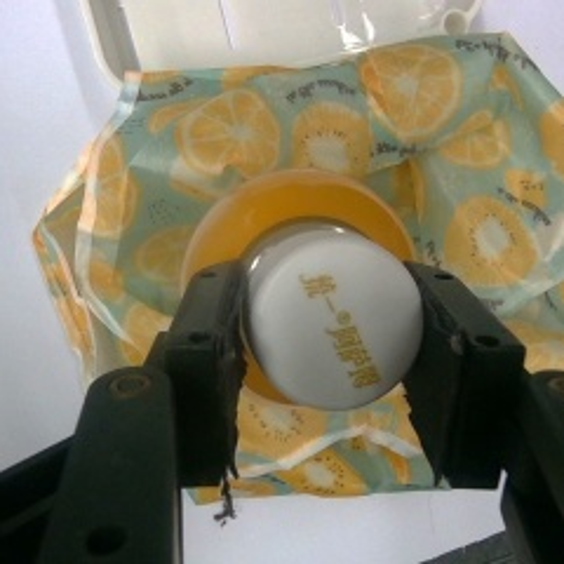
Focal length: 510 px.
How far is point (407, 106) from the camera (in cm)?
24.7
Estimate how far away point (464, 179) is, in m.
0.262
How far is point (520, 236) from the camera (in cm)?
25.2
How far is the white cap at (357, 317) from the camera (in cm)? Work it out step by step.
Physical size ~ 3.1 cm
Opposite edges: (247, 317), (421, 317)
Size in pixels = 421 - 247 = 174 px
Distance from the camera = focal length * physical size / size in pixels = 510 * 3.1 / 174 = 9.1 cm
